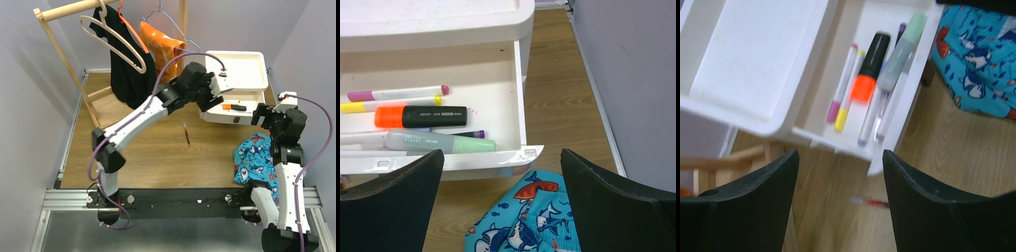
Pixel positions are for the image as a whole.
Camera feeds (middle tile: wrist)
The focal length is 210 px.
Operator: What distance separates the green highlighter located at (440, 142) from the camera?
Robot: 8.7 in
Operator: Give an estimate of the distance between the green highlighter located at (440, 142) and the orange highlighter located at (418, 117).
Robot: 1.8 in
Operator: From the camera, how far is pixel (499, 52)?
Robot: 11.3 in
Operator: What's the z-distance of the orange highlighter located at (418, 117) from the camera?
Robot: 9.3 in
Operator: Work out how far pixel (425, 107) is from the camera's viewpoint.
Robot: 9.6 in
